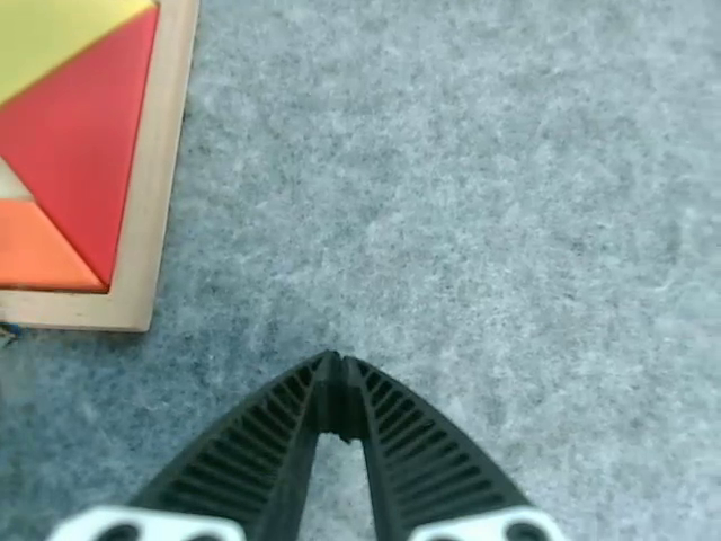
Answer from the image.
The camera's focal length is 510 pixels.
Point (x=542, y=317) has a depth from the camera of 154 mm.
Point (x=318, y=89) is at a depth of 175 mm.
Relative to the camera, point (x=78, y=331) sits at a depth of 149 mm.
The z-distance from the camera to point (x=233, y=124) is 170 mm.
